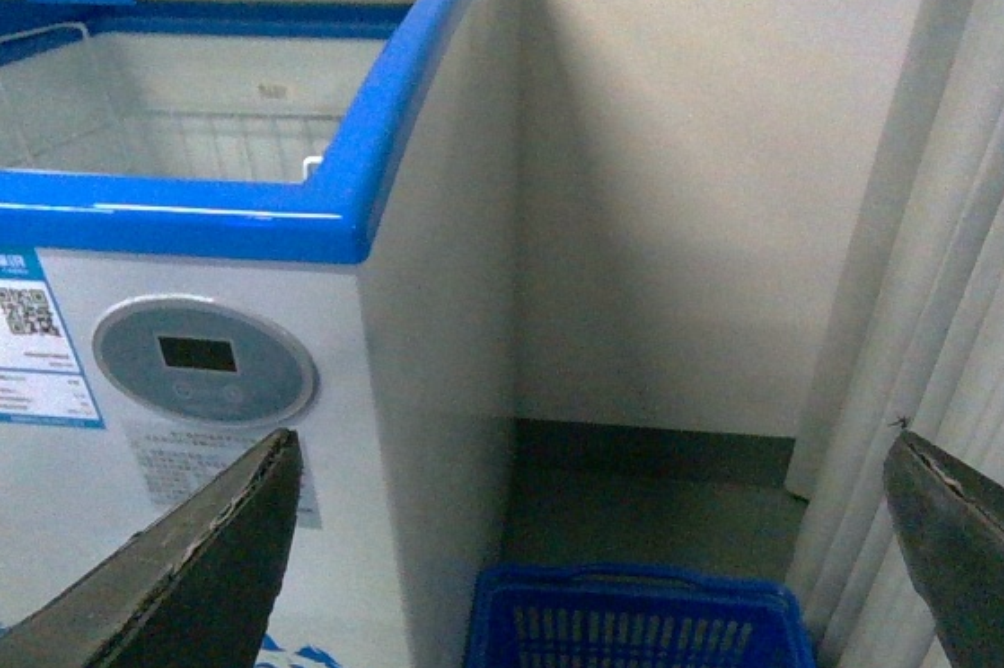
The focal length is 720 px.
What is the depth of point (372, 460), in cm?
38.7
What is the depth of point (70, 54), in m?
0.821
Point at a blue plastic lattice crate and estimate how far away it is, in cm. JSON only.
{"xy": [636, 650], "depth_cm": 83.5}
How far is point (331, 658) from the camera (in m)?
0.494
